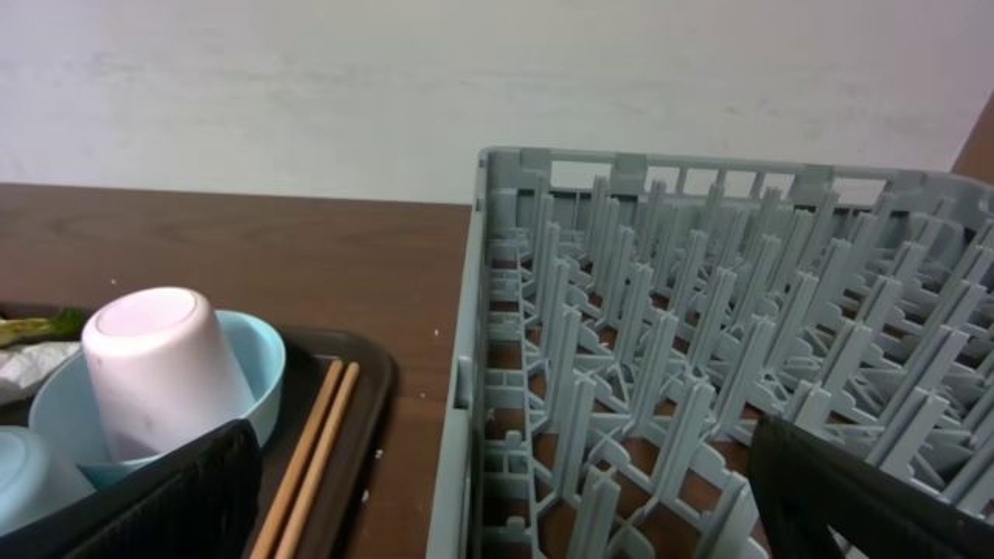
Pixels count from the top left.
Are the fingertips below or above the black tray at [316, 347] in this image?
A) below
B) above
A

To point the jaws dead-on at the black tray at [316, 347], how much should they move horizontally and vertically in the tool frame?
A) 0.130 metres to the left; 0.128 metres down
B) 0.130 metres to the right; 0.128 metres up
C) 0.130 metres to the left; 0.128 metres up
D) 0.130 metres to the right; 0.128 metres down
A

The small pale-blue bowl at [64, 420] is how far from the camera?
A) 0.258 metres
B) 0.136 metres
A

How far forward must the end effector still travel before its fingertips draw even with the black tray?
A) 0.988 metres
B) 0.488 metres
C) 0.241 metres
C

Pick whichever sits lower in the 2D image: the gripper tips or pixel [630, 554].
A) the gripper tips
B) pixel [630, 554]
B

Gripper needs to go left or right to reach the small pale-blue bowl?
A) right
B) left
B

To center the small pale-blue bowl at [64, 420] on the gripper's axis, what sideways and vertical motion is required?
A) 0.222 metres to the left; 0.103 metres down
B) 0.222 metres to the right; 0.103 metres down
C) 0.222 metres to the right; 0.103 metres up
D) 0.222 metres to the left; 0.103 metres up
A

